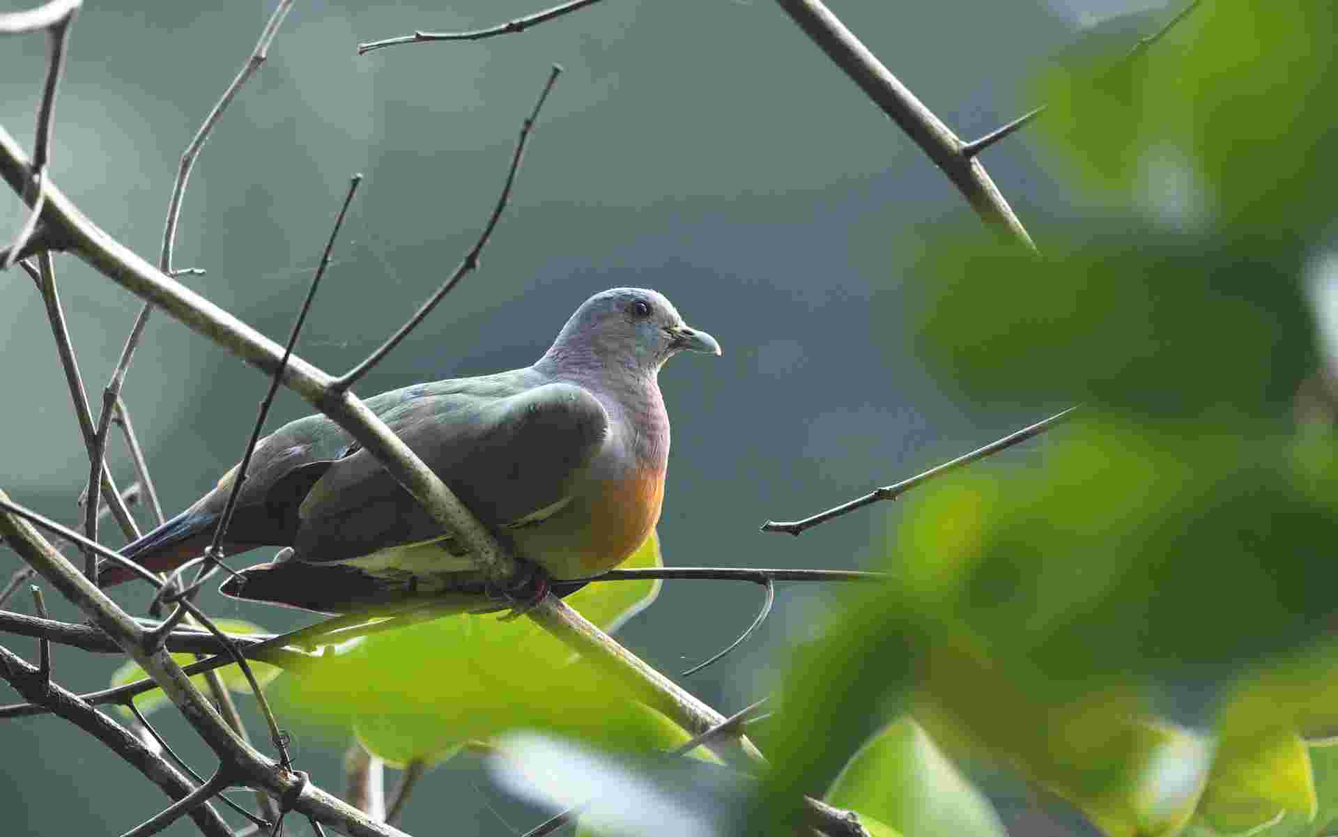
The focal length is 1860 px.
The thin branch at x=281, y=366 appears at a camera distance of 0.63 meters.
